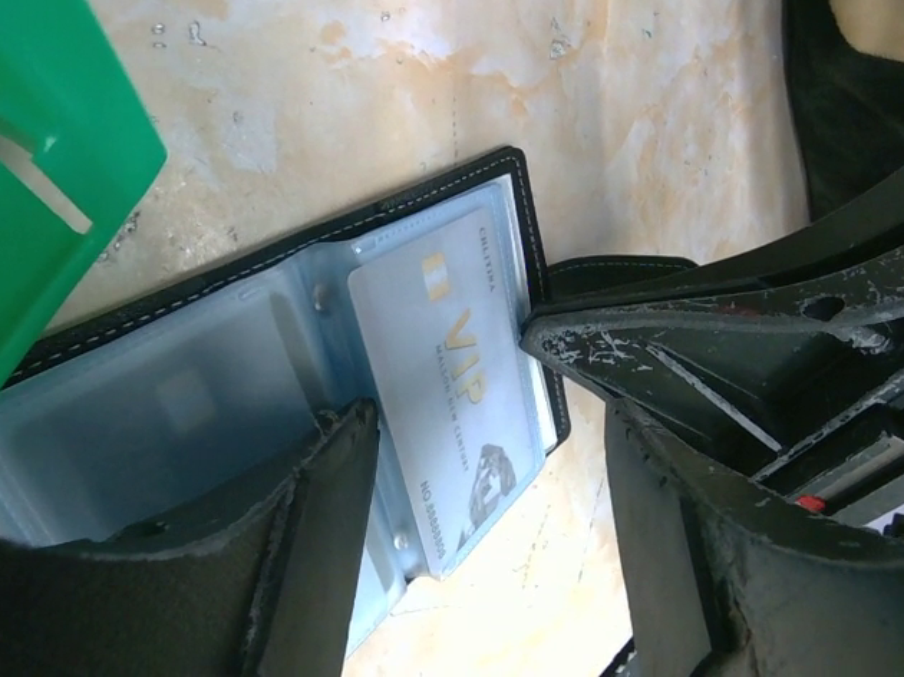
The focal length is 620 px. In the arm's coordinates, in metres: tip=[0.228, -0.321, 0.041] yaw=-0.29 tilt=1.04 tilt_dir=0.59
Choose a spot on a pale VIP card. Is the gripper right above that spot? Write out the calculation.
Pale VIP card: pixel (431, 297)
Going straight down, the gripper lands at: (443, 401)
Gap right in the image ≈ -0.004 m
Gap up in the image ≈ 0.027 m
Image right, in the arm's axes = (cos(yaw), sin(yaw)) = (cos(-0.29), sin(-0.29)) = (0.958, -0.286)
Image up, in the arm's axes = (-sin(yaw), cos(yaw)) = (0.286, 0.958)
Move = gap right × image right + gap up × image up = -0.004 × (0.958, -0.286) + 0.027 × (0.286, 0.958) = (0.004, 0.027) m
New position = tip + move = (0.228, -0.321) + (0.004, 0.027) = (0.232, -0.294) m
Distance to move = √(0.004² + 0.027²) = 0.027 m
Lined up (within 0.02 m)? 0.027 ≥ 0.02, so no
